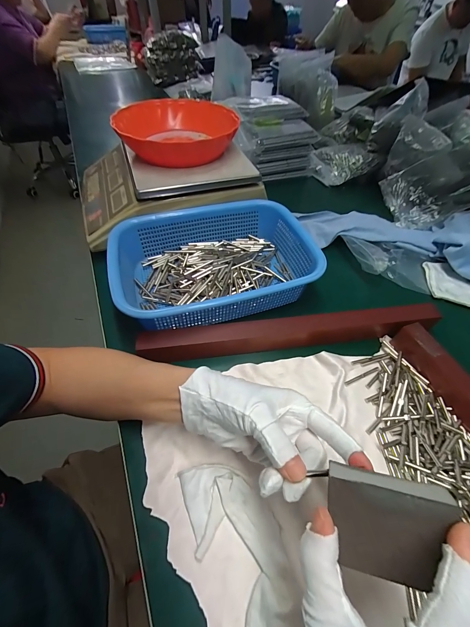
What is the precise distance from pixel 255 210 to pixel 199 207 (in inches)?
3.84

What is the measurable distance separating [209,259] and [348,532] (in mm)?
370

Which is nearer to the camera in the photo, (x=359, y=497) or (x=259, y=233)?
(x=359, y=497)

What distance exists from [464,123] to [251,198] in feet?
1.711

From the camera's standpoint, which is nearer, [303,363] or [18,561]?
[18,561]

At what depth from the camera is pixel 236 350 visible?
342 millimetres

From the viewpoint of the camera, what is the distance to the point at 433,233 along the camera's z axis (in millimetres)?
477

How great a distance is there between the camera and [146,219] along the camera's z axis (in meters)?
0.408

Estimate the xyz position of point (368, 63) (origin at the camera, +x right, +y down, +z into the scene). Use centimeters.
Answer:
(53.8, -100.6, 103.6)

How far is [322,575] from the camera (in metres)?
0.150

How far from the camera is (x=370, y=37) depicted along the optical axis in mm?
1013

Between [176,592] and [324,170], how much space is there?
2.511ft

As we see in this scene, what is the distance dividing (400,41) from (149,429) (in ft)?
5.061

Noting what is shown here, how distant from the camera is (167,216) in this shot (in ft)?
1.374

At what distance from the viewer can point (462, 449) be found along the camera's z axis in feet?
0.886

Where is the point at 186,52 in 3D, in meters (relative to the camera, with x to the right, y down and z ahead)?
(-0.189, -1.025, 1.025)

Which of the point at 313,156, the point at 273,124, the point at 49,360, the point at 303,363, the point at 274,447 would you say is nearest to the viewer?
the point at 274,447

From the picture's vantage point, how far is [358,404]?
316 millimetres

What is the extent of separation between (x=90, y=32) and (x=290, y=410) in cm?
221.6

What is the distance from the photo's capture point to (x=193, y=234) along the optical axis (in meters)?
0.457

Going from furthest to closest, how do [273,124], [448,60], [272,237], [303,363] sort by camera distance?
[448,60], [273,124], [272,237], [303,363]

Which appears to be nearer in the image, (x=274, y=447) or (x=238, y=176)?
(x=274, y=447)

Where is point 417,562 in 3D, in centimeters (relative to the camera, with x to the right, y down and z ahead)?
(10.1, 13.8, 14.7)
